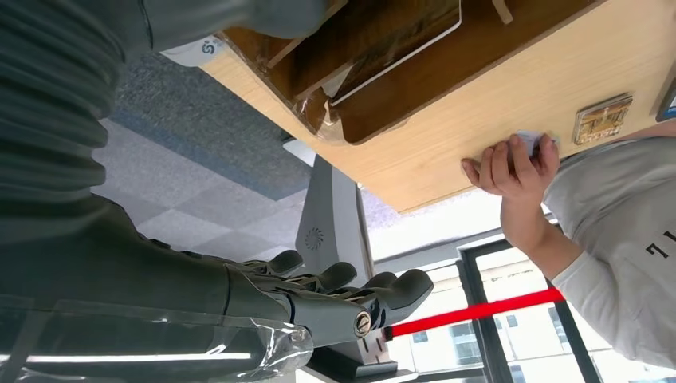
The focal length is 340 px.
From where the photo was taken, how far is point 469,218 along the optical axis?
2808 mm

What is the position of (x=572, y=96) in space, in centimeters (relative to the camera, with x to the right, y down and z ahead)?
(27.8, -11.8, 40.2)

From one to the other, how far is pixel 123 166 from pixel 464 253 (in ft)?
9.775

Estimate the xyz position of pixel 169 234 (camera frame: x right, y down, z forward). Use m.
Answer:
(-1.180, 0.276, 2.400)

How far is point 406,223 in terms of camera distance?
2.758 metres

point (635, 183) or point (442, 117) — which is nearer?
point (442, 117)

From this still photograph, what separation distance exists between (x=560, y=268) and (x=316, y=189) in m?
0.925

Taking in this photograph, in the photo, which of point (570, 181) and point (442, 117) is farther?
point (570, 181)

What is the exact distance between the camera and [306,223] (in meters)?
1.398

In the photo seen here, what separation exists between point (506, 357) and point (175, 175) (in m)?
3.078

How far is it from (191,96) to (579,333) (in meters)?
3.351

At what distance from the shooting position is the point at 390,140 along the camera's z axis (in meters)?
0.434

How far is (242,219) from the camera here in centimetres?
231.1

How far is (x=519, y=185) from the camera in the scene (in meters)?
0.487

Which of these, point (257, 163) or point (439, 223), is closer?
point (257, 163)

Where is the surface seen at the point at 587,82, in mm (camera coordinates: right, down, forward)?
(282, -128, 383)

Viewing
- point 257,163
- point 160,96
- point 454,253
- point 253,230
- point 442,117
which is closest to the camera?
point 442,117

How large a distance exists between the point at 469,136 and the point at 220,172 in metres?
1.556

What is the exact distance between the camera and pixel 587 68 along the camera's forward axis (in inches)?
14.27

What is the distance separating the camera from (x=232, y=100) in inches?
53.15

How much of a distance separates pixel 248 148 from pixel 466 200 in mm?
1646

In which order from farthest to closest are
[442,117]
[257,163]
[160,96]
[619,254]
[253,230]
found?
[253,230] → [257,163] → [160,96] → [619,254] → [442,117]

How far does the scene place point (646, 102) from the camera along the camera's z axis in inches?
16.91
